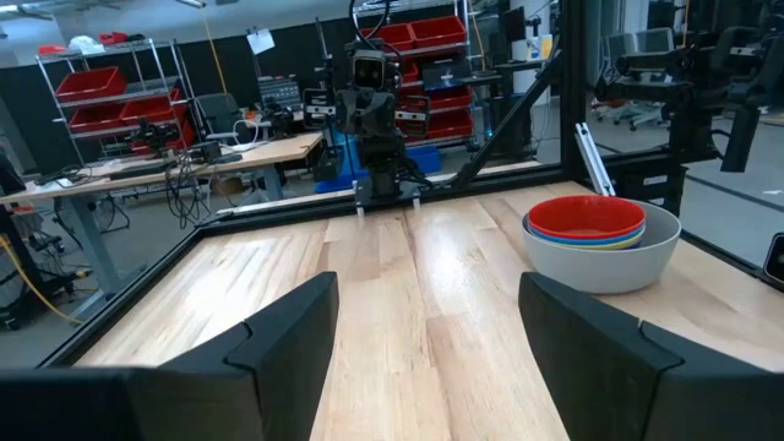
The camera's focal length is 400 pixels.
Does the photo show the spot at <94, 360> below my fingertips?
Yep.
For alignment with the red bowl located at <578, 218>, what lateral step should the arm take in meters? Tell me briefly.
Probably 0.213 meters to the right.
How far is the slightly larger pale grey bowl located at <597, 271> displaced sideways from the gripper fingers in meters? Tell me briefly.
It comes to 0.189 meters to the right.
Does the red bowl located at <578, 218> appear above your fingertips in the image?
Yep.
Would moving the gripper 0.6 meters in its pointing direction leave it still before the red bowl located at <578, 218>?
Nope.
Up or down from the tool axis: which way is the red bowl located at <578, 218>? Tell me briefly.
It's down.
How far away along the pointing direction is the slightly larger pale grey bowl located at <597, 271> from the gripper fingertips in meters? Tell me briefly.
Something like 0.257 meters.
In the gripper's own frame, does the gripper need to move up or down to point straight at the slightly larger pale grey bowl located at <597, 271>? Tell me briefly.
Move the gripper down.
